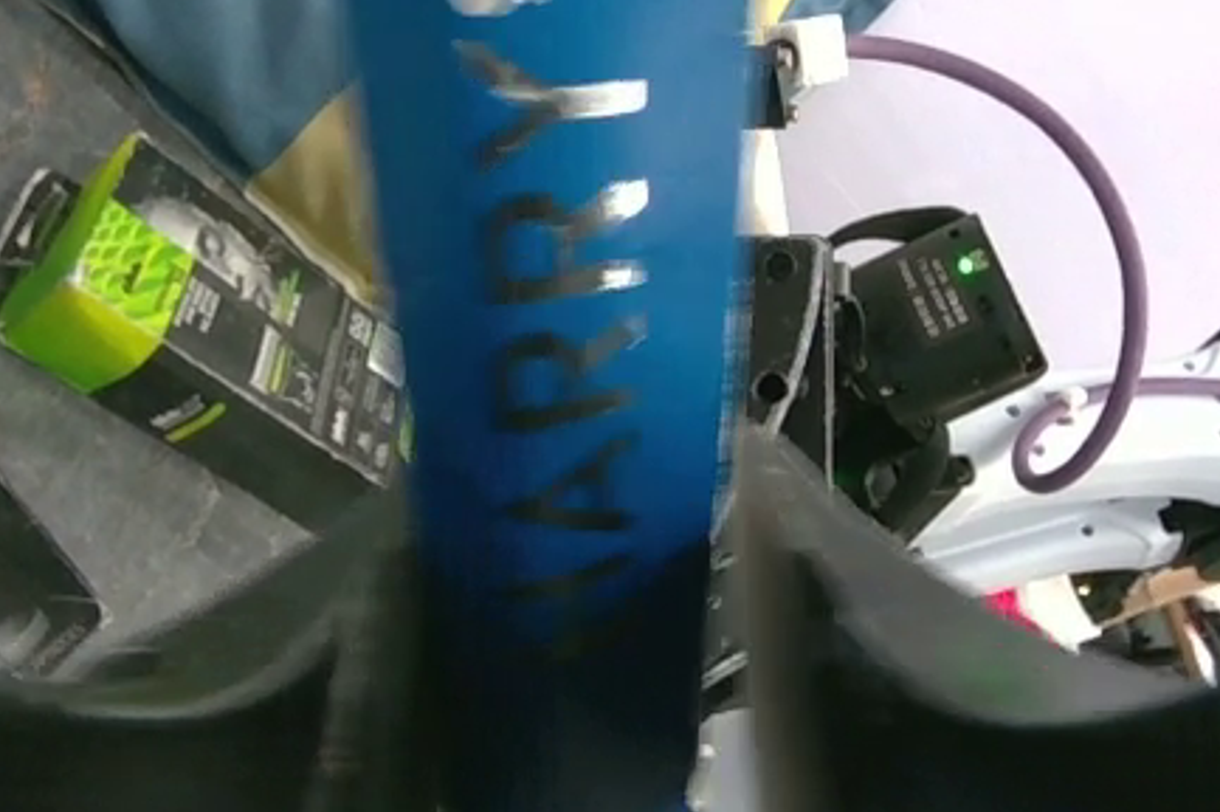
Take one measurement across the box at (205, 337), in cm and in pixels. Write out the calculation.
True span ≈ 11.3 cm
Edge pixels: (144, 429), (277, 229)
Apparent span = √((277 - 144)² + (429 - 229)²) = 240 px
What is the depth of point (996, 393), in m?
0.35
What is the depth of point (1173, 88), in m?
0.77
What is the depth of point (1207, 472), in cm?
47.6
